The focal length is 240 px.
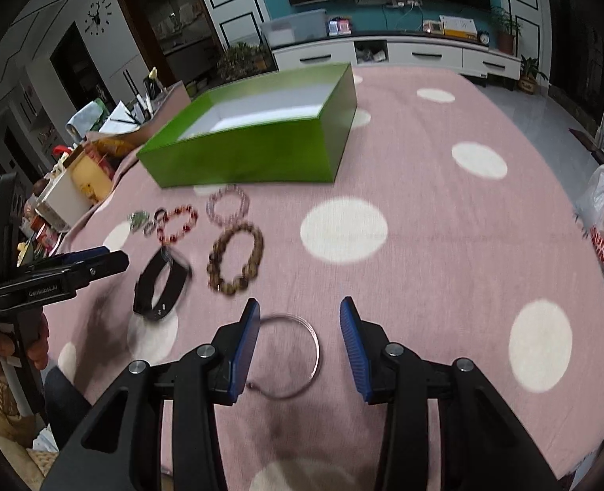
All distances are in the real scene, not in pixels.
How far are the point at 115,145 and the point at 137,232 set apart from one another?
1.157 ft

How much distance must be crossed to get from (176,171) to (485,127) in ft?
1.425

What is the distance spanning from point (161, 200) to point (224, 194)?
12.0 cm

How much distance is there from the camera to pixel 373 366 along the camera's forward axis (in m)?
0.072

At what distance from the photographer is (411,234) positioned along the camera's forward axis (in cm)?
18.1

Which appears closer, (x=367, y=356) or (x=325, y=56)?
(x=367, y=356)

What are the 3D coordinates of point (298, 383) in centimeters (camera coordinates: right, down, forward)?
(-0.2, 8.8, 13.8)

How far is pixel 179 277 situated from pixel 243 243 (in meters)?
0.066

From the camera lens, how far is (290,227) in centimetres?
21.5

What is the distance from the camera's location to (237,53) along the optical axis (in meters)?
1.457

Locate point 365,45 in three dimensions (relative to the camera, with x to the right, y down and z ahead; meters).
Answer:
(0.467, -1.464, 1.295)

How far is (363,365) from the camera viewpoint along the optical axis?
0.239 ft

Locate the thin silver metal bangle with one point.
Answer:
(288, 355)

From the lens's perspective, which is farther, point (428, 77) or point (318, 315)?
point (428, 77)

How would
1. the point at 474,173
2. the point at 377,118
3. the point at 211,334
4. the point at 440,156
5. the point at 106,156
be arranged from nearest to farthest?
the point at 211,334 → the point at 474,173 → the point at 440,156 → the point at 377,118 → the point at 106,156

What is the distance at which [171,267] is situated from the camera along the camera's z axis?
0.186m

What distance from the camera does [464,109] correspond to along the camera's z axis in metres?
0.279

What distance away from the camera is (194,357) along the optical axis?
7.1 cm
